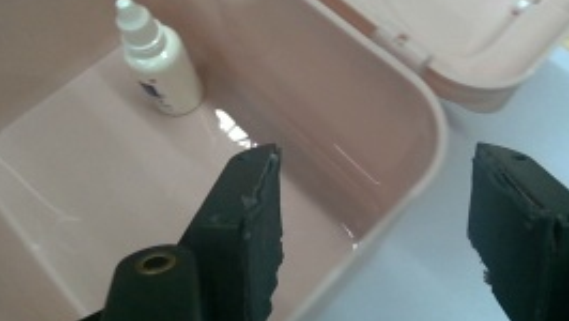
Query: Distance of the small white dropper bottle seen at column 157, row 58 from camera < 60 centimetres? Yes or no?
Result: Yes.
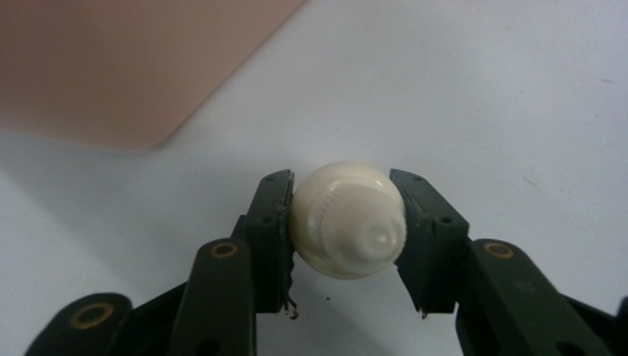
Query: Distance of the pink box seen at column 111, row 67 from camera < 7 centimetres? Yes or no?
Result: No.
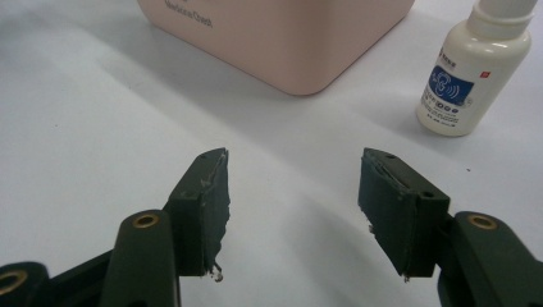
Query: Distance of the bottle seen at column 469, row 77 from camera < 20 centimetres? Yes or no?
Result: Yes.
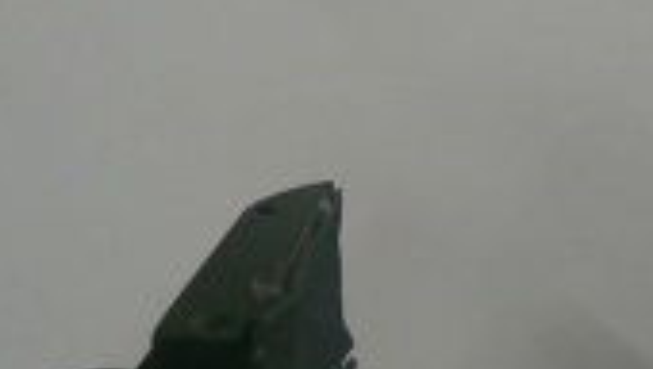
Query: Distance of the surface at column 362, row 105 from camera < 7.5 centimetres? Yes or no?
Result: No.
